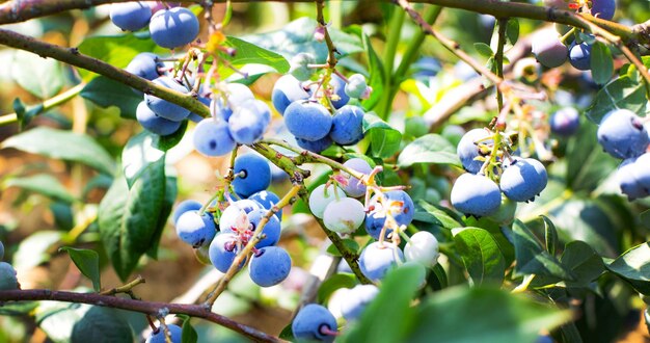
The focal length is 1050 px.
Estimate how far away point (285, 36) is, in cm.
39.8
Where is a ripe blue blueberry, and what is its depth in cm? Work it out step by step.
Location: (622, 134)
Opposite edges: (602, 117), (645, 151)
Size in pixels = √((645 − 602)² + (151 − 117)²) = 55 px
True size ≈ 1.5 cm
Distance from the camera = focal length × true size ÷ size in pixels = 1050 × 1.5 ÷ 55 = 28.6 cm
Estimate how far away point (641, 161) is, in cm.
29.0
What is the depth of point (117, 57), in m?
0.409
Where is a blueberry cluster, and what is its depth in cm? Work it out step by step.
Location: (239, 223)
Opposite edges: (235, 159), (262, 286)
Size in pixels = √((262 − 235)² + (286 − 159)²) = 130 px
True size ≈ 3.8 cm
Distance from the camera = focal length × true size ÷ size in pixels = 1050 × 3.8 ÷ 130 = 30.7 cm
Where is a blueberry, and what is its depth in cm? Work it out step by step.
Location: (173, 27)
Opposite edges: (150, 31), (197, 24)
Size in pixels = √((197 − 150)² + (31 − 24)²) = 48 px
True size ≈ 1.5 cm
Distance from the camera = focal length × true size ÷ size in pixels = 1050 × 1.5 ÷ 48 = 32.8 cm
